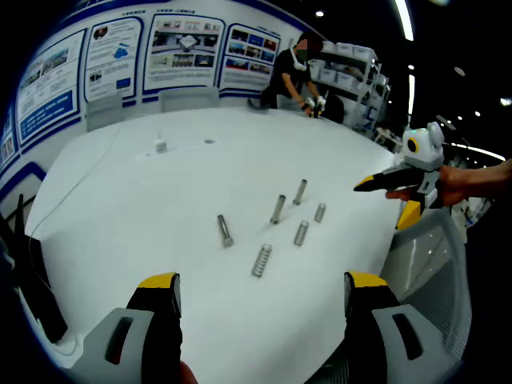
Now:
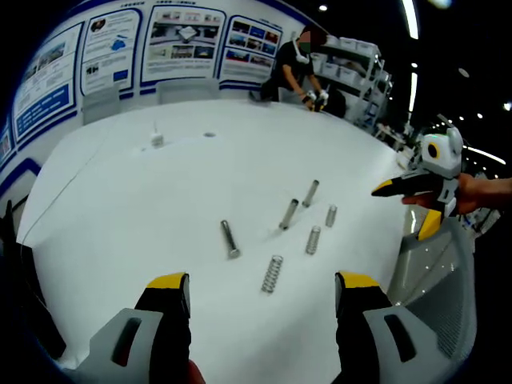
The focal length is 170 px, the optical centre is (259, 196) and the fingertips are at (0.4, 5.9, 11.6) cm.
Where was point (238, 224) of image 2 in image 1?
[233, 219]
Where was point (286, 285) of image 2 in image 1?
[274, 270]
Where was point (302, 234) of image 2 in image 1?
[291, 227]
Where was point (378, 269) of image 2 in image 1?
[367, 260]
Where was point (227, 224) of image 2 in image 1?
[223, 218]
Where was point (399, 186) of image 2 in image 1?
[381, 181]
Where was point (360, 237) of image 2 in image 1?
[348, 231]
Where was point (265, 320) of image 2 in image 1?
[253, 301]
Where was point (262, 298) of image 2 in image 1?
[251, 281]
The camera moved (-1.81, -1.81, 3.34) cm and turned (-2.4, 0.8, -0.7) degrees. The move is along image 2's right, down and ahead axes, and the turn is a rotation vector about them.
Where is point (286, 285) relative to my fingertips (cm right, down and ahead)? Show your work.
Match in image 1: (274, 270)
Lens distortion: too large to triangulate
Estimated depth ≈ 20.0 cm
Right of the camera ≈ 3.5 cm
Down from the camera ≈ 11.7 cm
From the fingertips = (right, down, depth) - fingertips = (3.5, 11.7, 20.0) - (0.4, 5.9, 11.6) = (3.1, 5.8, 8.4) cm
If I closed now, would that point be between the fingertips? no
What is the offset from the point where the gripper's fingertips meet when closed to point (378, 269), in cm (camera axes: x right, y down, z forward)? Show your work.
Match in image 1: (367, 260)
Lens distortion: too large to triangulate
Estimated depth ≈ 23.4 cm
Right of the camera ≈ 21.7 cm
Down from the camera ≈ 13.4 cm
From the fingertips = (right, down, depth) - fingertips = (21.7, 13.4, 23.4) - (0.4, 5.9, 11.6) = (21.3, 7.5, 11.8) cm
If I closed now, would that point be between the fingertips? no
